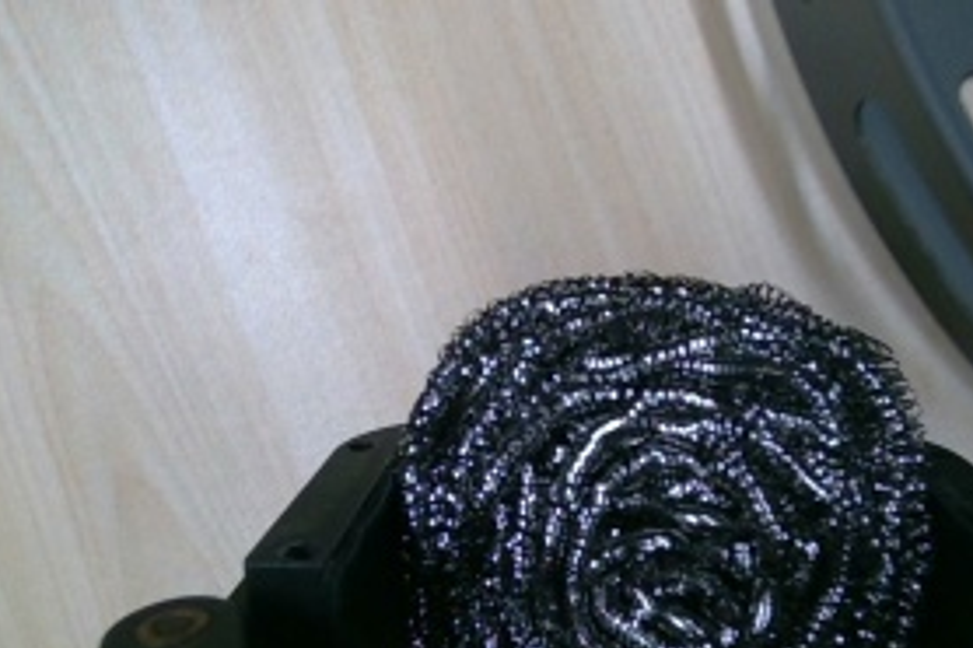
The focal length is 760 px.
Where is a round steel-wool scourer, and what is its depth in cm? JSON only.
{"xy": [663, 446], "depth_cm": 6.6}
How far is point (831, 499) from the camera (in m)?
0.07
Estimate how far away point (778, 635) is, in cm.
6.5
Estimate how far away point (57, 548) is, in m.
0.17
